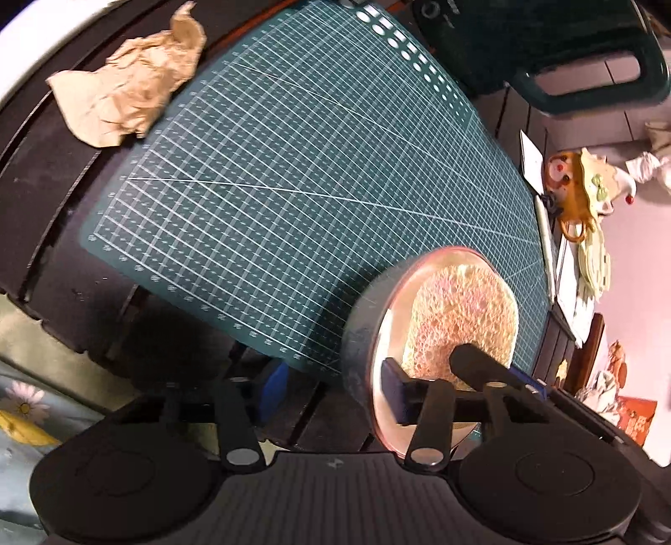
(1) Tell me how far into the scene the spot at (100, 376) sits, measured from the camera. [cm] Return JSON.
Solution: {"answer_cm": 12.2}
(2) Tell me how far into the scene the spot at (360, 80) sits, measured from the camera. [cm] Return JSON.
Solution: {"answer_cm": 18.3}
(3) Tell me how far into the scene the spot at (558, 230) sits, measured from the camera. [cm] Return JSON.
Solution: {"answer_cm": 37.6}
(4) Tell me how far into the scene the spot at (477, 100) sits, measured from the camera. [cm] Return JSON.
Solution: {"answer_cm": 26.2}
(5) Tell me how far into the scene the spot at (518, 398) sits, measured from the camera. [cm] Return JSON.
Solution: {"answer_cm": 8.0}
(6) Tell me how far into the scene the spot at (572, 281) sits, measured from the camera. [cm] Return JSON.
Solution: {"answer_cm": 41.0}
